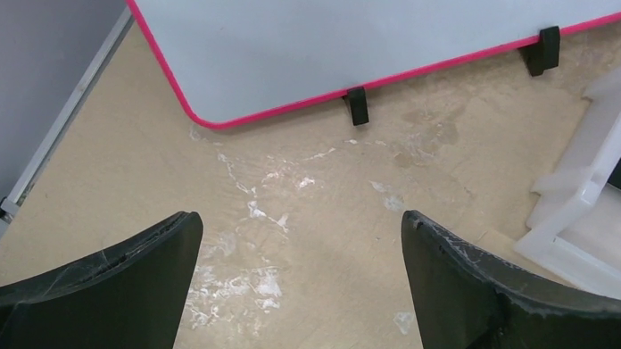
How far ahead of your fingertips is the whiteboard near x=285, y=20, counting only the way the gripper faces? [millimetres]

~169 millimetres

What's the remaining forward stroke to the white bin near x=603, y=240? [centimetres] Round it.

~7 centimetres

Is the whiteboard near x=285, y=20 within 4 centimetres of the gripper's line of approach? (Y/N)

Y

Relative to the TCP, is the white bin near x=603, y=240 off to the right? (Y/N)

Y

